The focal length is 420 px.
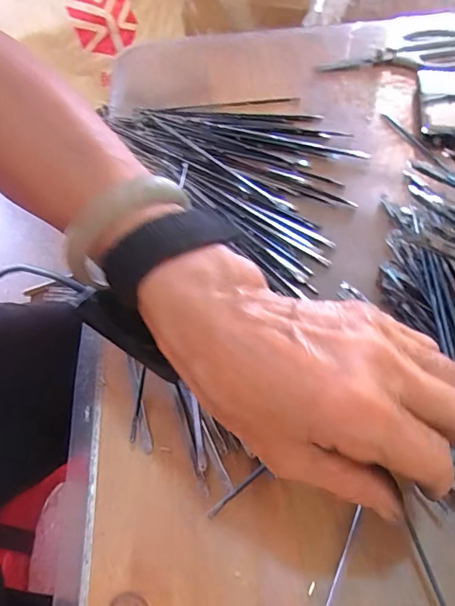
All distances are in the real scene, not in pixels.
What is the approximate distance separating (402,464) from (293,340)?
2.41 inches

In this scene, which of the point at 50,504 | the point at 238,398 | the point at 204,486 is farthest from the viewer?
the point at 50,504

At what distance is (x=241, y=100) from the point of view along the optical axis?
47.8 cm

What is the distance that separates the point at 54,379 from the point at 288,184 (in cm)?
28.5

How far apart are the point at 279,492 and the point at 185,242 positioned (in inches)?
5.69

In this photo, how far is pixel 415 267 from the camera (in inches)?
11.37

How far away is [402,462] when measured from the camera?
0.147 m

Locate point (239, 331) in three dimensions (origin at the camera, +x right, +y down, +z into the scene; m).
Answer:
(0.006, 0.012, 0.175)

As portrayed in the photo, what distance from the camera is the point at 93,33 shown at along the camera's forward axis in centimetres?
73.4

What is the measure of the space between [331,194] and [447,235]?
144mm

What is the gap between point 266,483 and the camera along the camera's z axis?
0.232 m

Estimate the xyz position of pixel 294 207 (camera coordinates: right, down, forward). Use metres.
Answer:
(0.060, -0.083, 0.369)

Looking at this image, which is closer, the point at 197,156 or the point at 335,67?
the point at 197,156

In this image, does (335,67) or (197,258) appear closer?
(197,258)

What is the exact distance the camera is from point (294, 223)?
0.355 m

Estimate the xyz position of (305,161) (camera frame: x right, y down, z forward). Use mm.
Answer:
(76, -135, 409)

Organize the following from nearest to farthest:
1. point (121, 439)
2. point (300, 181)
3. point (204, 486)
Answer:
point (204, 486)
point (121, 439)
point (300, 181)

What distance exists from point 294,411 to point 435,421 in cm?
5.7

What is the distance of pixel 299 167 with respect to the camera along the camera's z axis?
40.4cm

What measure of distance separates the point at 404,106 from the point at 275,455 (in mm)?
476

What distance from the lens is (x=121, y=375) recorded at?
287mm

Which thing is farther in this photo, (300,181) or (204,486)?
(300,181)

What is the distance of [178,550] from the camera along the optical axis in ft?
0.722
